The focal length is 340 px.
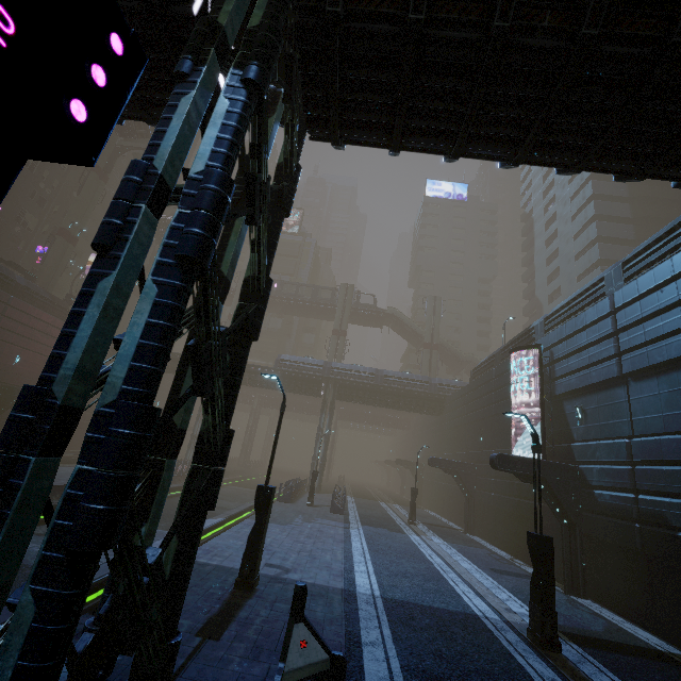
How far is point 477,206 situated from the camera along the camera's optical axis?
7775 centimetres

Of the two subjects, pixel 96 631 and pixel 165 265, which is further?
pixel 96 631

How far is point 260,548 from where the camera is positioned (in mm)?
8961

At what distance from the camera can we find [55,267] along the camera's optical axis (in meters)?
36.6

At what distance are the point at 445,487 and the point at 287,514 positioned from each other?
1882cm

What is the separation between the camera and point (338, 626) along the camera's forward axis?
771 cm

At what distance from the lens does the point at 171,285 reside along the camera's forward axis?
3852 millimetres

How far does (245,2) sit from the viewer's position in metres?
5.95

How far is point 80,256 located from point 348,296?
132 feet

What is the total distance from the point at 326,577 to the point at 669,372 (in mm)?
13177

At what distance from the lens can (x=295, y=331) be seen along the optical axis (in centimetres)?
6756

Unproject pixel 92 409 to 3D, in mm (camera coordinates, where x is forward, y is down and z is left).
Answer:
(38625, 7785, 28184)

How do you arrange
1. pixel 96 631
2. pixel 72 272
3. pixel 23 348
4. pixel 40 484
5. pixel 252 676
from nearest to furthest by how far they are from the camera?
pixel 40 484
pixel 96 631
pixel 252 676
pixel 23 348
pixel 72 272

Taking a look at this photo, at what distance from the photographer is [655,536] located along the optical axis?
10.8m

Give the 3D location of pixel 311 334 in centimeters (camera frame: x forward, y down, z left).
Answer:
(6988, -120, 600)

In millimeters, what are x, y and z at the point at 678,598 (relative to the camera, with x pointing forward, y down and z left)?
(10070, 7631, -9992)

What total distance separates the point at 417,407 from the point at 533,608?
96.6 feet

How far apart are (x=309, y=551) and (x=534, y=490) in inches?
340

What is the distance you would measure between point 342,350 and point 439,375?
22.5 m

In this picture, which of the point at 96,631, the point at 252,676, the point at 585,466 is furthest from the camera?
the point at 585,466

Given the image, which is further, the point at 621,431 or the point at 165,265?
the point at 621,431

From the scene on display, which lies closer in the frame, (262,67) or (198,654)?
(262,67)

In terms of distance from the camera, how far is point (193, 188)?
14.1 ft
